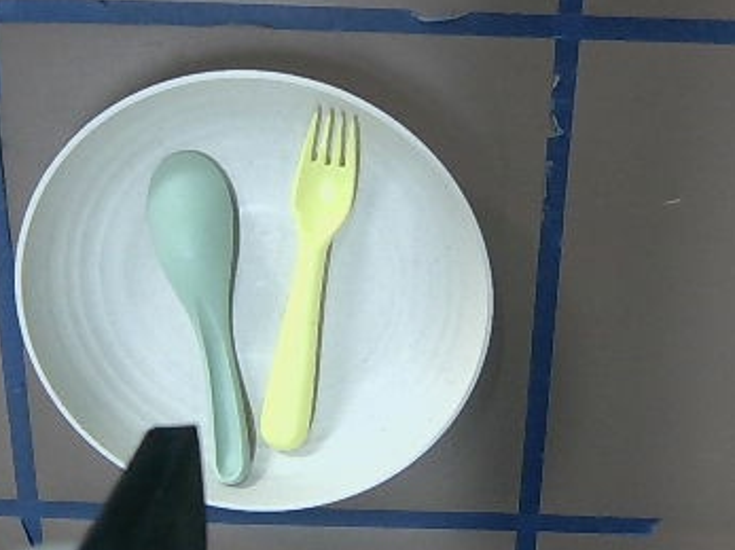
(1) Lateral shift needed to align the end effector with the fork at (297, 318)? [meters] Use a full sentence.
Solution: To be in line with the fork at (297, 318), the fingertips should slide 0.073 meters to the left.
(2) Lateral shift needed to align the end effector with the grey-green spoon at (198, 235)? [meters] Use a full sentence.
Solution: To be in line with the grey-green spoon at (198, 235), the fingertips should slide 0.112 meters to the left.
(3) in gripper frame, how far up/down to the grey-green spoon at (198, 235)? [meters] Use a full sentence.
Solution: The up/down offset of the grey-green spoon at (198, 235) from the tool axis, in gripper coordinates, is 0.025 meters down.
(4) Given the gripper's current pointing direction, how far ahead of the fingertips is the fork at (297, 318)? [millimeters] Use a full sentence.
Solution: The fork at (297, 318) lies ahead of the gripper tips, along the gripper axis, by 260 millimeters.
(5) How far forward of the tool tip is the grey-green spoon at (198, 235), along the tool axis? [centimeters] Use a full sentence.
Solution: Moving straight along its axis, the tool tip reaches the level of the grey-green spoon at (198, 235) after 25.1 centimeters.
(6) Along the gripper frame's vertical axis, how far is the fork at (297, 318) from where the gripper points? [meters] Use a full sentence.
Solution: In gripper coordinates, the vertical correction needed to align with the fork at (297, 318) is 0.064 meters down.
